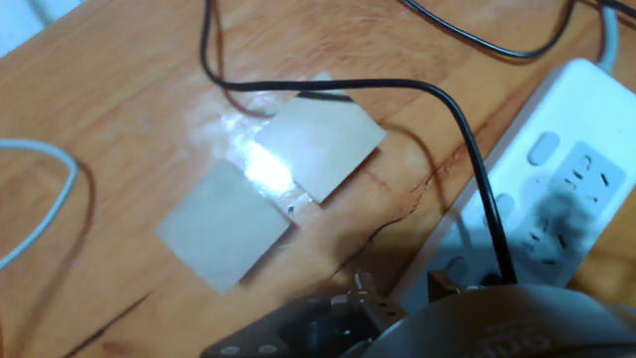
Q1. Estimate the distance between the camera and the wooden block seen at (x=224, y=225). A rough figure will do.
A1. 9 inches

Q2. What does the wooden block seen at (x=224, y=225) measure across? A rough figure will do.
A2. 2 inches

